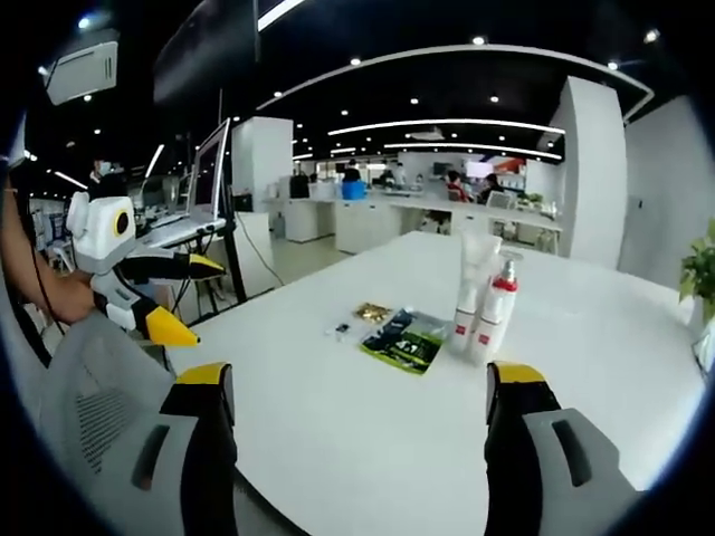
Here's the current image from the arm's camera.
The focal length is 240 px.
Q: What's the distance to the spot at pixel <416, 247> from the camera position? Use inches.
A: 36.3 inches
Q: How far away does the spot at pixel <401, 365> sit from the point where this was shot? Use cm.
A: 32.2 centimetres
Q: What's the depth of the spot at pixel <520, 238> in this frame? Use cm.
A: 393.2 centimetres
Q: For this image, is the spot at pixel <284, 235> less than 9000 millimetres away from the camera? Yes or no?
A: Yes
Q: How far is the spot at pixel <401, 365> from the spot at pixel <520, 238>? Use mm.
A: 4837 millimetres
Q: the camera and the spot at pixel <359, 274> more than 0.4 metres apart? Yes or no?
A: Yes
